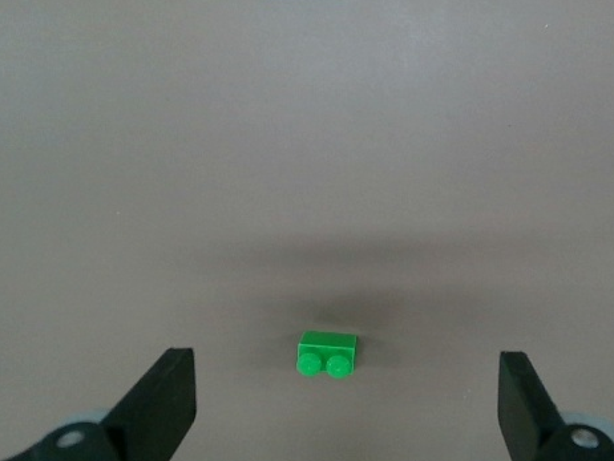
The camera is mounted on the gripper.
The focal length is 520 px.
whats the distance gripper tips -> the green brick approx. 430 mm
